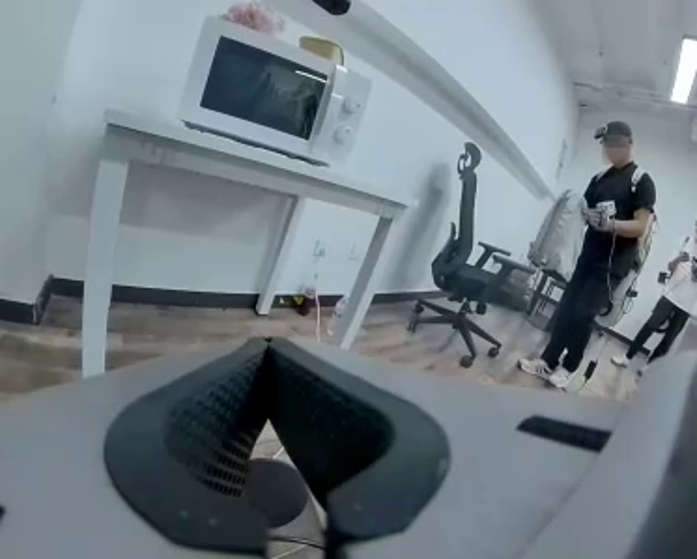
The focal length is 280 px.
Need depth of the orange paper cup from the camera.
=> I can't tell, because I don't see any orange paper cup.
How far is the office chair at (466, 272) from the point at (499, 77)?
=> The real-world distance between the office chair at (466, 272) and the point at (499, 77) is approximately 136.9 cm.
Can you tell if the point at (135, 193) is closer to the camera than the microwave at (273, 90)?
=> no
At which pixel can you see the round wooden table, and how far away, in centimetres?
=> There isn't a round wooden table in this view.
How far into the scene is the point at (426, 25), counting from the camera?
=> The point at (426, 25) is at a depth of 106.5 cm.
I need the actual distance from the point at (38, 298) to the point at (367, 240), not the on-screen one.
=> The 3D distance between the point at (38, 298) and the point at (367, 240) comes to 159.3 cm.
